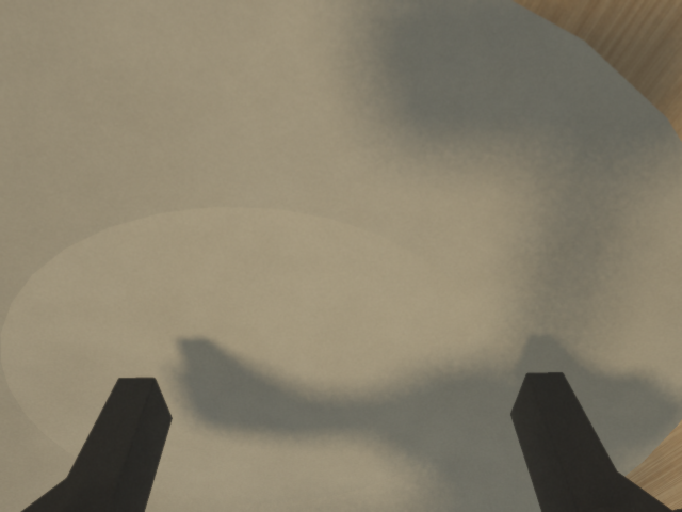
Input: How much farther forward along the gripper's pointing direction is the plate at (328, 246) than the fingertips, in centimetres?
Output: Ignoring sideways offset, the plate at (328, 246) is ahead of the fingertips along the approach axis by 2.1 cm.
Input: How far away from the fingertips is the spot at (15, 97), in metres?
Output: The spot at (15, 97) lies roughly 0.089 m from the fingertips.
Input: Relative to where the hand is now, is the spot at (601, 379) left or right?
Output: For alignment with the spot at (601, 379), the direction of travel is right.
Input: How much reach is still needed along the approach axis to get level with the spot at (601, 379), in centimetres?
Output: Counting only the direction the gripper points, the spot at (601, 379) is ahead of the jaw tips by 1.4 cm.
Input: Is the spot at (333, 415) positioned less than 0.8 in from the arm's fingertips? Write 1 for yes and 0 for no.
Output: 0
